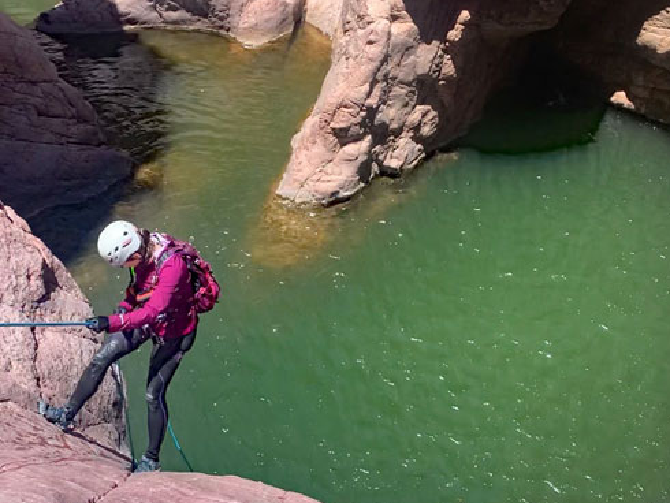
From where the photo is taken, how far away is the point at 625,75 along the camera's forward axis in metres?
12.8

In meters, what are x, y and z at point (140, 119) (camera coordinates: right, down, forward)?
(-3.36, -2.28, 13.75)

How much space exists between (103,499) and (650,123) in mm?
10635

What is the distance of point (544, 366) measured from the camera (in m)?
9.06

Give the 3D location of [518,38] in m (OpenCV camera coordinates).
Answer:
(2.93, -3.39, 12.93)

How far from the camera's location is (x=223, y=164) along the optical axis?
1252cm

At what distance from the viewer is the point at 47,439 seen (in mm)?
5684

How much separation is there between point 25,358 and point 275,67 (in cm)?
1050

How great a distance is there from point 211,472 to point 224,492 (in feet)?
8.89

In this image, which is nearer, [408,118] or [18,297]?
[18,297]

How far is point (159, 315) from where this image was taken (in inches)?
231

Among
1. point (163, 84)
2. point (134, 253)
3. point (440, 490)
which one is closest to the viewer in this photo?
point (134, 253)

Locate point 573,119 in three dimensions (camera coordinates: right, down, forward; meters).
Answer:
(3.76, -2.08, 12.75)

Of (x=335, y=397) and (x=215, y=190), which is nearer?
(x=335, y=397)

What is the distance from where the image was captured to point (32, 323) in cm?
592

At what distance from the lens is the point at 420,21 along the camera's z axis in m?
11.3

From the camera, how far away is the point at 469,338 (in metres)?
9.39

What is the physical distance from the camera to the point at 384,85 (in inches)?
454

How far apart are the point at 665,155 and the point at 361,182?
4564 mm

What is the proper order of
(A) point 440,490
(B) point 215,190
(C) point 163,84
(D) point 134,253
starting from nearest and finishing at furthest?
(D) point 134,253 → (A) point 440,490 → (B) point 215,190 → (C) point 163,84

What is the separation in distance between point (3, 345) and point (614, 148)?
373 inches

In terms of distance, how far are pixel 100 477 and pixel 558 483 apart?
466 cm

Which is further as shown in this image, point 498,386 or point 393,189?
point 393,189
